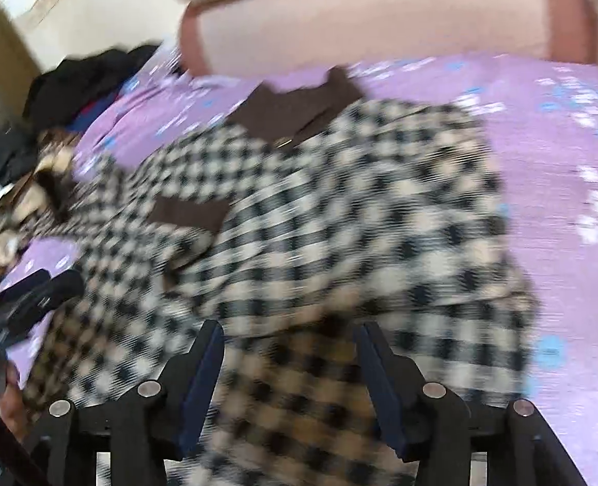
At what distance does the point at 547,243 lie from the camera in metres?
0.185

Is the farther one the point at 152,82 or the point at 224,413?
the point at 152,82

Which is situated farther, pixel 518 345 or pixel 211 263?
pixel 211 263

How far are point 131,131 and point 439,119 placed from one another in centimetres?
54.0

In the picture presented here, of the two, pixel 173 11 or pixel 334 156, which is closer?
pixel 334 156

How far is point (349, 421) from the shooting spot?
160 millimetres

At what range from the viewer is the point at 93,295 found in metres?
0.287

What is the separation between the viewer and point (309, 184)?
287 millimetres

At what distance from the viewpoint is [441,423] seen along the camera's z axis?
63 millimetres

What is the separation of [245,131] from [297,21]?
0.259m

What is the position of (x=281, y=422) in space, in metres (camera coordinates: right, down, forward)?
(-0.010, 0.108, 0.169)

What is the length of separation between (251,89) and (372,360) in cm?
52.4

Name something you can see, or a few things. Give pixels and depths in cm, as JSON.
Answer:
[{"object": "folded sleeve", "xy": [346, 225], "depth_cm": 23.7}]

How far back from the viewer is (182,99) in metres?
0.567

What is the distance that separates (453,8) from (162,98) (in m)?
0.569

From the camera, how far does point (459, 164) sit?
9.09 inches

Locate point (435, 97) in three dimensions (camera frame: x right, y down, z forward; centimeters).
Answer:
(16.2, -17.1, 32.5)

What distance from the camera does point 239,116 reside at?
1.223ft
